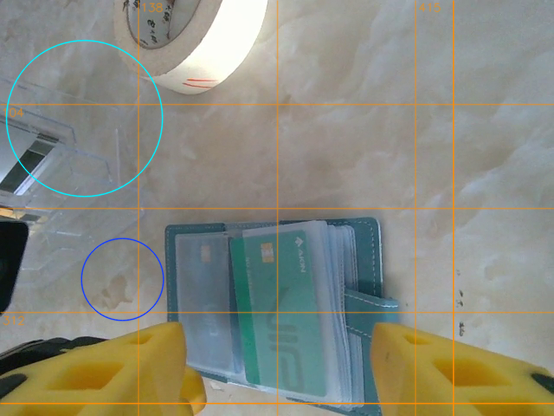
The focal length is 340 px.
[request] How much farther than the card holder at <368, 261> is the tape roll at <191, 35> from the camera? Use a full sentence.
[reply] The depth gap between the card holder at <368, 261> and the farther tape roll at <191, 35> is 3 centimeters.
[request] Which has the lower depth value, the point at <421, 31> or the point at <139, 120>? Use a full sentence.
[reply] Measured from the camera, the closer of the point at <421, 31> and the point at <139, 120> is the point at <421, 31>.
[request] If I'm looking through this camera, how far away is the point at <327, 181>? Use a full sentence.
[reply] From where the picture was taken, the point at <327, 181> is about 19 centimeters away.
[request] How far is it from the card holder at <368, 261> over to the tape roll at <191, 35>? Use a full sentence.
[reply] The card holder at <368, 261> and the tape roll at <191, 35> sit about 17 centimeters from each other.
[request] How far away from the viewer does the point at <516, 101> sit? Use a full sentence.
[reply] The depth at the point at <516, 101> is 14 centimeters.
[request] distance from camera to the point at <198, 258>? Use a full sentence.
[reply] The distance from the camera to the point at <198, 258> is 23 centimeters.
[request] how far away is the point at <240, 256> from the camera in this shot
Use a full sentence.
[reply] Seen from the camera, the point at <240, 256> lies at a depth of 20 centimeters.
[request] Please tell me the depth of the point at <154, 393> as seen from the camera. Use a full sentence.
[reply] From the viewpoint of this photo, the point at <154, 393> is 7 centimeters away.
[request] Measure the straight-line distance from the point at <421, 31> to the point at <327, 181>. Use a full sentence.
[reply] A string stretched from the point at <421, 31> to the point at <327, 181> would measure 9 centimeters.
